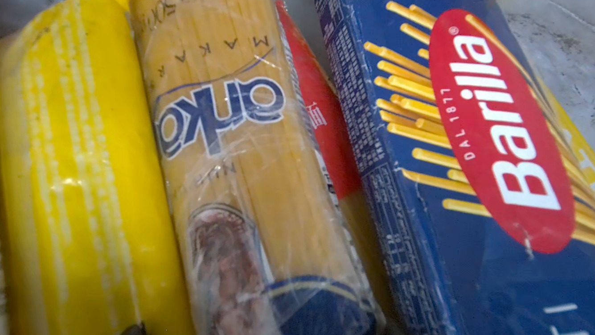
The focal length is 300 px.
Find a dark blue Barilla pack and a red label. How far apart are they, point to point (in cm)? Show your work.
Dark blue Barilla pack: at (516, 285), depth ≈ 9.1 cm
Red label: at (495, 126), depth ≈ 10.4 cm
Gap in the image plane ≈ 4.7 cm
Depth gap = 10.4 - 9.1 = 1.3 cm
Straight-line distance = sqrt(gap in the image plane^2 + depth gap^2) = sqrt(4.7^2 + 1.3^2) = 4.9 cm
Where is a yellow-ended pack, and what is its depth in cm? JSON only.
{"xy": [92, 255], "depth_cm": 9.0}
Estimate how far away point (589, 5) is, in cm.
27.2
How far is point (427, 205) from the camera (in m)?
0.099
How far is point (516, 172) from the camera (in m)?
0.098
